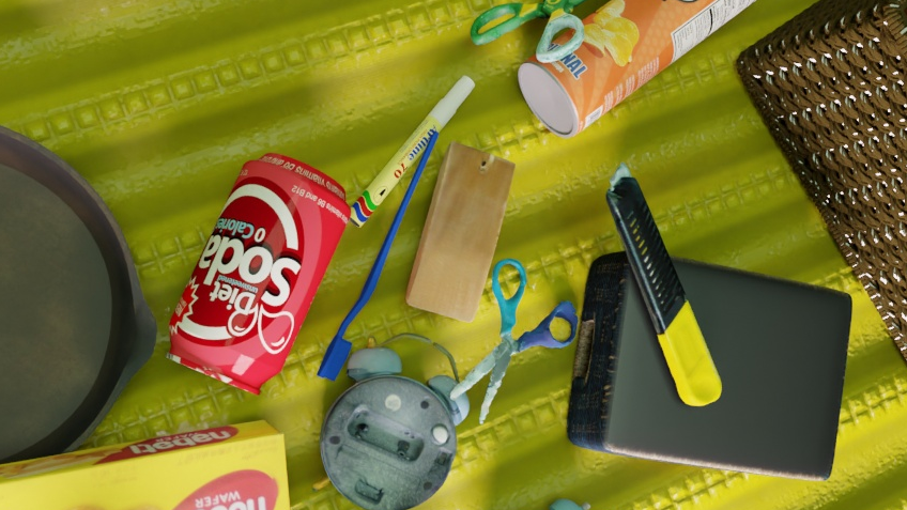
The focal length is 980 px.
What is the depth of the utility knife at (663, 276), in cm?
65.5
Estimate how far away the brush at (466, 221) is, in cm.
68.0
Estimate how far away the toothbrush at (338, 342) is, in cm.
67.2
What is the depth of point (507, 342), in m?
0.676
